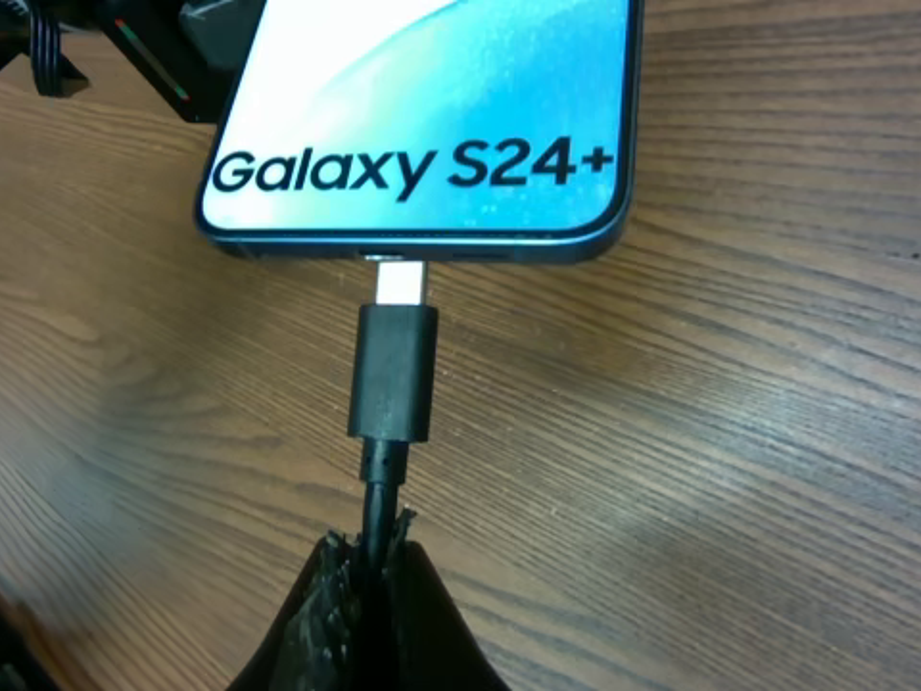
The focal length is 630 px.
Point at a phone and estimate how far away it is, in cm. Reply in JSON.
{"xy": [426, 133], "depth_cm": 10.5}
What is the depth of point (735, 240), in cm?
24.8
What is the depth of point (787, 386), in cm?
22.8
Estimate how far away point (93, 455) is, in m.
0.418
